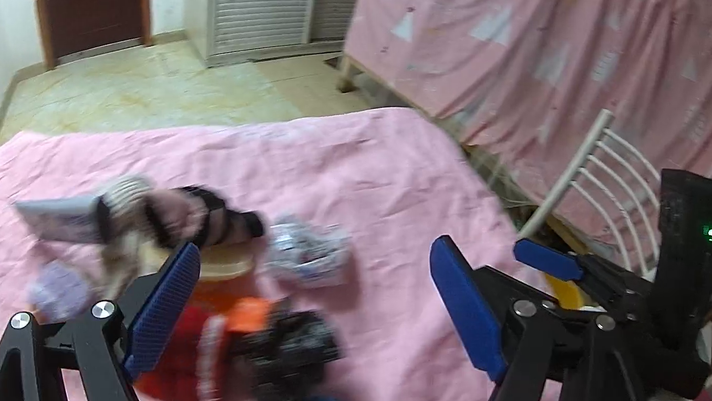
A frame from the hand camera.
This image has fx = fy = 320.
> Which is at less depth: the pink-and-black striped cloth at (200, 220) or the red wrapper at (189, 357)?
the red wrapper
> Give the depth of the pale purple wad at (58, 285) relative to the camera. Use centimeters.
approximately 14.7 centimeters
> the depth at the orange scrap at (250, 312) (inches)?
approximately 7.1 inches
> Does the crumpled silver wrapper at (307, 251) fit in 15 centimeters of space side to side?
yep
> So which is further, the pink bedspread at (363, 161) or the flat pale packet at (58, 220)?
the pink bedspread
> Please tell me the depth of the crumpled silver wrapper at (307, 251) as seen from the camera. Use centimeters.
approximately 22.1 centimeters
